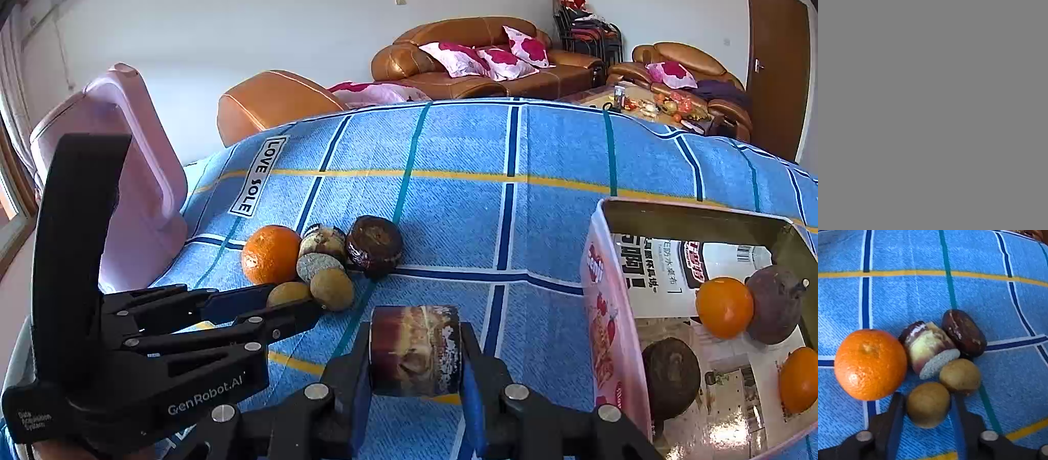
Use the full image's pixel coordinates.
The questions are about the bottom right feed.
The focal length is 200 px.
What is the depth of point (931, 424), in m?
0.108
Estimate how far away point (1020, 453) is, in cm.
6.8
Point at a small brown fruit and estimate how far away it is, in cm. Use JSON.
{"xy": [928, 405], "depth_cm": 10.6}
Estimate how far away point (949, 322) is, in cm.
14.4
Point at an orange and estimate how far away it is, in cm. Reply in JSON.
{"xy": [869, 364], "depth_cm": 10.6}
